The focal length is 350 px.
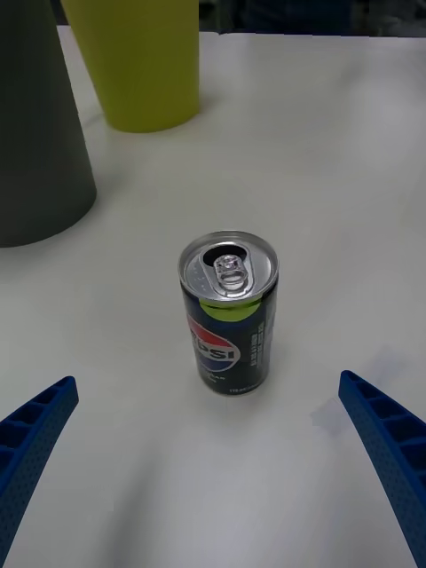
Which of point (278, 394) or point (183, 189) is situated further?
point (183, 189)

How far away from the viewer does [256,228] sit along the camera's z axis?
0.365 metres

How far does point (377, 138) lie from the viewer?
0.475 meters

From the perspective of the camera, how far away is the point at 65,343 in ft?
0.936

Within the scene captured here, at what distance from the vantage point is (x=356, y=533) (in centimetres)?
18.8

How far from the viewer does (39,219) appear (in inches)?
14.15

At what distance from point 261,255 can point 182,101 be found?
1.415ft

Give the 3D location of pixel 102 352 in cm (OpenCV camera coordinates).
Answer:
(-8.7, 5.3, 27.7)

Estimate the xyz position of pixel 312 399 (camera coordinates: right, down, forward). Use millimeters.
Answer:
(70, 79, 240)

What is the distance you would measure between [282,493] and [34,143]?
34.3 cm

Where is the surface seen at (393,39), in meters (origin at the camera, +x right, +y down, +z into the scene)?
(0.398, -0.540, 0.757)

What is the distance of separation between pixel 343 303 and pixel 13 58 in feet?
1.085

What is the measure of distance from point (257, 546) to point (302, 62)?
0.798 metres

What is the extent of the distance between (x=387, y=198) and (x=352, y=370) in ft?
0.741

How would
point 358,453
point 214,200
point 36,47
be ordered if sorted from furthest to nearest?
point 214,200 > point 36,47 > point 358,453

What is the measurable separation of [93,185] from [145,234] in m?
0.108

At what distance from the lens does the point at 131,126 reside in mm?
530

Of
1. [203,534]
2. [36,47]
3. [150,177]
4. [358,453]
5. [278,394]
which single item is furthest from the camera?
[150,177]

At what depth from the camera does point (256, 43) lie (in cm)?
81.1

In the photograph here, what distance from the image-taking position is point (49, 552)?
0.193 meters

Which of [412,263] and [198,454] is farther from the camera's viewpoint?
[412,263]

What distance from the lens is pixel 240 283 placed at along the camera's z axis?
176 millimetres
